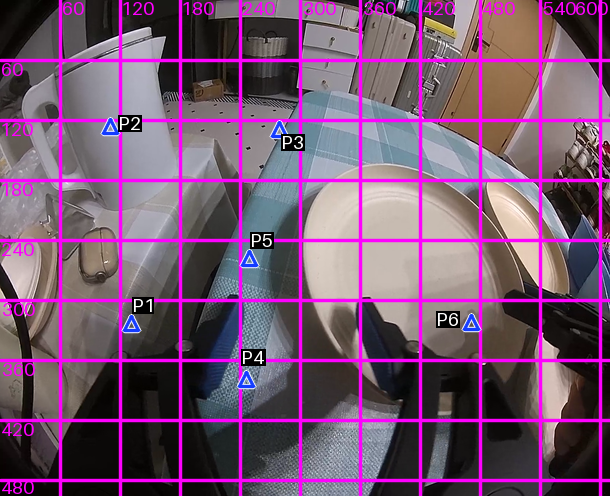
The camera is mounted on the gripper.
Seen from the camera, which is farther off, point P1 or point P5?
point P1

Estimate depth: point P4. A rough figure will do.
117 millimetres

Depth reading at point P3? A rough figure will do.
1296 millimetres

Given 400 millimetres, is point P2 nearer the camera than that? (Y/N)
Y

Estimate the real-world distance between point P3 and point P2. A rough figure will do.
1216 millimetres

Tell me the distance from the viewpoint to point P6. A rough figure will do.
149 millimetres

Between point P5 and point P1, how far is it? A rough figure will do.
207 millimetres

